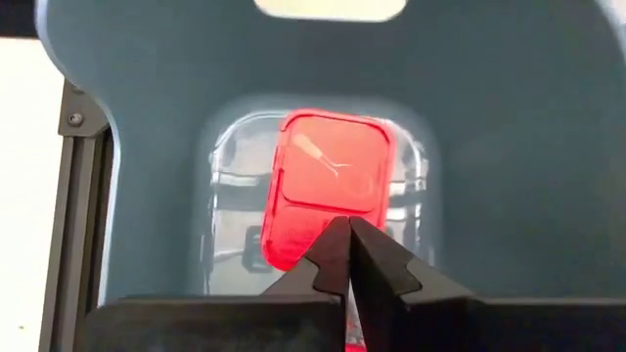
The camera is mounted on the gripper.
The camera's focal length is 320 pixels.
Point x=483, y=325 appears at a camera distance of 0.034 meters.
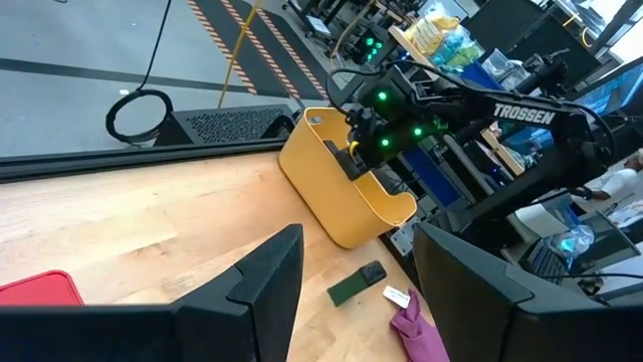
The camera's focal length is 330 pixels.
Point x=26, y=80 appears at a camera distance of 1.365 meters.
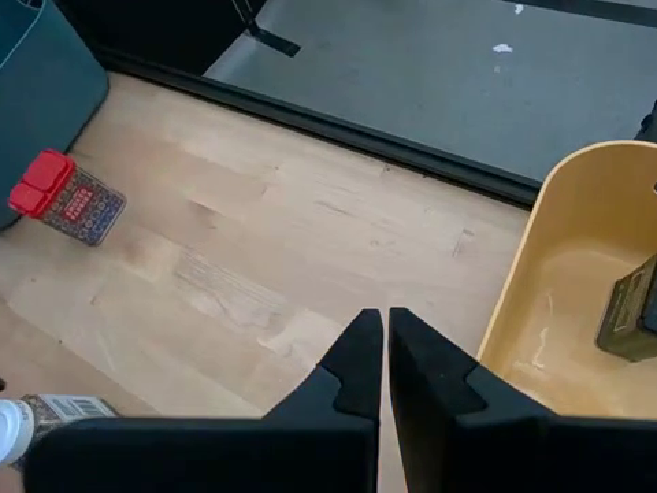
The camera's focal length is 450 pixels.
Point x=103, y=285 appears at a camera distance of 0.456 meters.
